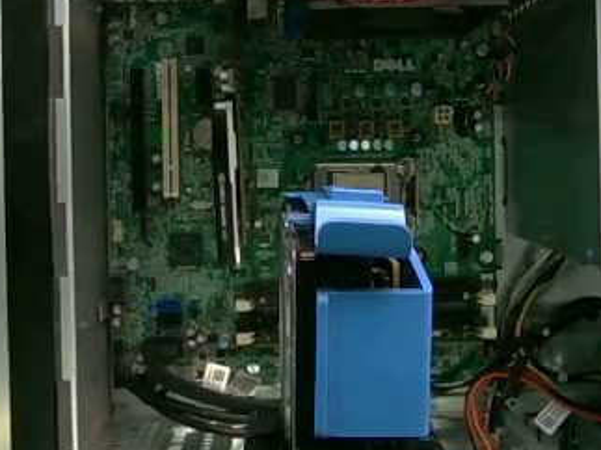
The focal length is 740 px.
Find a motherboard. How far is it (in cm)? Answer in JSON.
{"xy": [235, 106], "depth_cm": 39.7}
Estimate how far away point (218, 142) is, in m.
0.397
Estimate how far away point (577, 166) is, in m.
0.351
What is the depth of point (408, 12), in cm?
33.3
